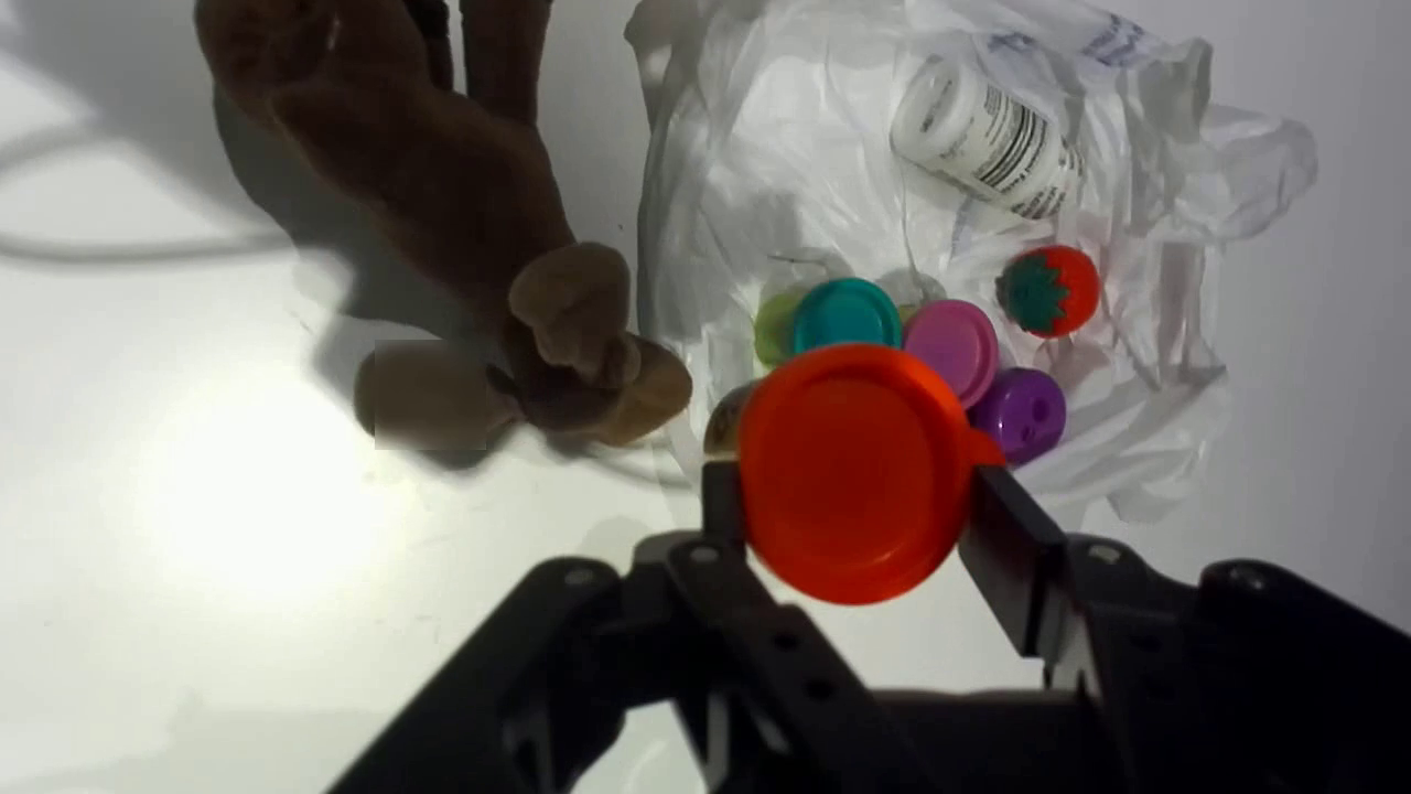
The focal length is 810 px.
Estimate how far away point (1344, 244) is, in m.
0.543
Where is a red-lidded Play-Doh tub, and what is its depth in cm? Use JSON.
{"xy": [855, 475], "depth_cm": 15.9}
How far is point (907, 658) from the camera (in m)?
0.441
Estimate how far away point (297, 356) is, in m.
0.304
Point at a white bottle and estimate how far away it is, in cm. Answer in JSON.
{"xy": [991, 137], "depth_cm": 35.2}
